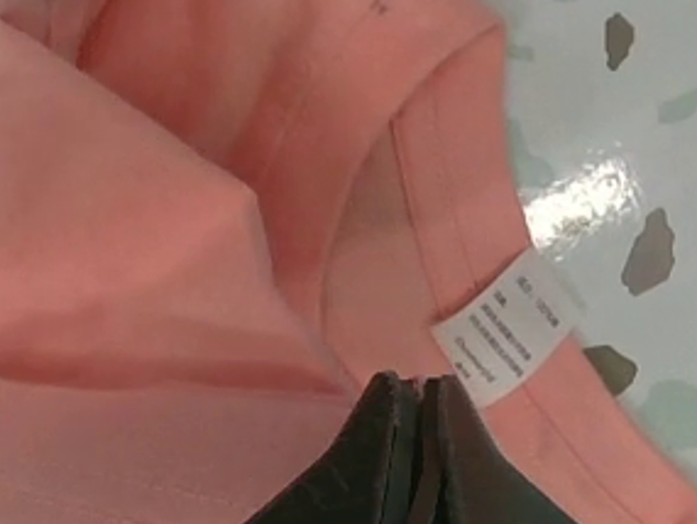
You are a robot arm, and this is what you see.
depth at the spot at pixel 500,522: 0.087 metres
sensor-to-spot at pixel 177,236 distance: 0.198 metres
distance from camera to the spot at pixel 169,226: 0.197 metres
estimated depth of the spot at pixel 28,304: 0.203 metres
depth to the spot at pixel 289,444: 0.215 metres
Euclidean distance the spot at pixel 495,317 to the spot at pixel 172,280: 0.082 metres
